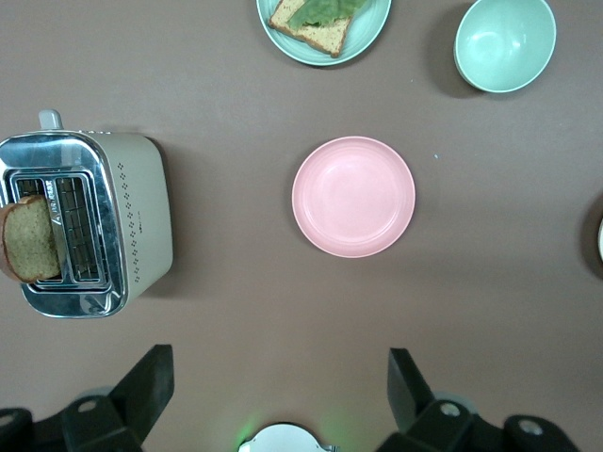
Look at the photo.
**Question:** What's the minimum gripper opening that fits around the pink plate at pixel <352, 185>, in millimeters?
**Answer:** Best guess: 202 mm.

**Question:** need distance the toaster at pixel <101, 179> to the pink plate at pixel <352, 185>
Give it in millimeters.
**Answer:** Around 371 mm, point to point.

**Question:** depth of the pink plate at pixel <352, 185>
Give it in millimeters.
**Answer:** Roughly 611 mm from the viewpoint.

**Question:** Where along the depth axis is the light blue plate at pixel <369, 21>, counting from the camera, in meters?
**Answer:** Roughly 0.544 m from the viewpoint.

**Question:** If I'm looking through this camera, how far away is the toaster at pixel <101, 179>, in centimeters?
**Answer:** That's 45.6 cm.

